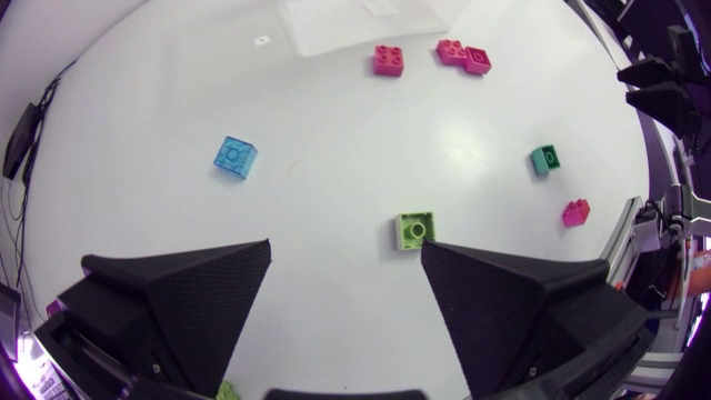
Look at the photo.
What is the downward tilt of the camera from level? 78 deg
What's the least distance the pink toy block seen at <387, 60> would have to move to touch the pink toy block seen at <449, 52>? 59 mm
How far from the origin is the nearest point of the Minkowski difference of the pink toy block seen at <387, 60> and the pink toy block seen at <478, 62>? 91 mm
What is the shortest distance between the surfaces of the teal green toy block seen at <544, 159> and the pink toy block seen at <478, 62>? 120 mm
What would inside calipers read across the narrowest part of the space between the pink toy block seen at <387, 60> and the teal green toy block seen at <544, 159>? 191 mm
